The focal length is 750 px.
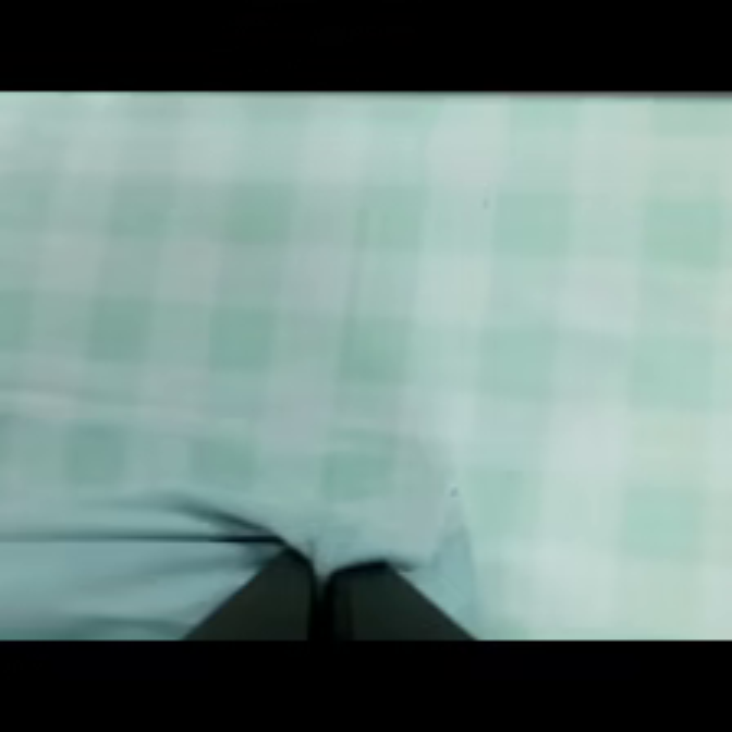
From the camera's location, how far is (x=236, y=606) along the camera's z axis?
0.145 metres

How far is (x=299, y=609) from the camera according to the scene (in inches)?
5.83

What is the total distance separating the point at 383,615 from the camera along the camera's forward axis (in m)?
0.141

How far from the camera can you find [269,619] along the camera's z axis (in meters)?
0.139

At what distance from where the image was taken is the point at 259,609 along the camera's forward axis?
0.468 feet
